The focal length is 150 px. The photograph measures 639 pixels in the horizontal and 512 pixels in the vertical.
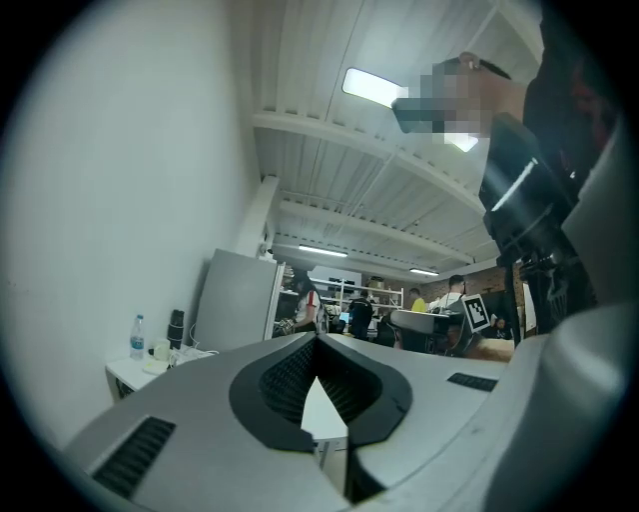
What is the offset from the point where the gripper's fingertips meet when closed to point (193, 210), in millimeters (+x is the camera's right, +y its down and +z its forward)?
(-834, -353, 690)

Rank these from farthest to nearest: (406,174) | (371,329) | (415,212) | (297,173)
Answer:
(371,329), (415,212), (297,173), (406,174)

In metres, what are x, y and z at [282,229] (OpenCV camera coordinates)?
(-0.954, -0.679, 3.755)

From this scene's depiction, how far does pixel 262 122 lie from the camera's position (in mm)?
1156

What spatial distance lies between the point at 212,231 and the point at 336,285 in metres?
3.416

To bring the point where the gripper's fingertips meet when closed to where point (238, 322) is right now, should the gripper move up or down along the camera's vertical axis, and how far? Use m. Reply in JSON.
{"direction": "down", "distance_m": 0.416}

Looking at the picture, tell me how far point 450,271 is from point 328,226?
14.267 feet

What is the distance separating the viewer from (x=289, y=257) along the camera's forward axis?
4.432 meters

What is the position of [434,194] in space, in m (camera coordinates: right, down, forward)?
(1.733, -0.928, 1.861)

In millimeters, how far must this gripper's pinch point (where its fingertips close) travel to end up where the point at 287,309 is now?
3498

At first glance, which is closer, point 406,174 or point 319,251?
point 406,174

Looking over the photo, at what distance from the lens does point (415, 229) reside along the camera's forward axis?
9.227 feet

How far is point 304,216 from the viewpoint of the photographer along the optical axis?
2.707m

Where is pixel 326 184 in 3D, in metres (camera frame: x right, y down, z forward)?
(0.112, -1.075, 2.140)

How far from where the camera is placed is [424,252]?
368.9cm

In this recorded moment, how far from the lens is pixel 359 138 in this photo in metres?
1.275

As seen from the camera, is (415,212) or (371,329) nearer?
(415,212)

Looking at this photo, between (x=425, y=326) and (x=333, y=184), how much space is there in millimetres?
2257

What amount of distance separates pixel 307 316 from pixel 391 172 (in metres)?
2.105

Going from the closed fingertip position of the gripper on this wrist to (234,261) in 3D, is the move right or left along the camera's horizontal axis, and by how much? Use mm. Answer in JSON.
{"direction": "left", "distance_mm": 644}

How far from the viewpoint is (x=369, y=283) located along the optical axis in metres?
4.220

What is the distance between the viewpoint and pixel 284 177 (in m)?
2.109

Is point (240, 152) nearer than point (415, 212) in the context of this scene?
Yes

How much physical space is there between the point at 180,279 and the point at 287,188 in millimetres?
2044

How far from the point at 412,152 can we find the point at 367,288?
3.296m

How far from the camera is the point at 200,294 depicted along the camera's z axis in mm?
1022

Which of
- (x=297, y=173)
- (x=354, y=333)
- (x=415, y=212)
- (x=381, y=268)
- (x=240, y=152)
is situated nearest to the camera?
(x=240, y=152)
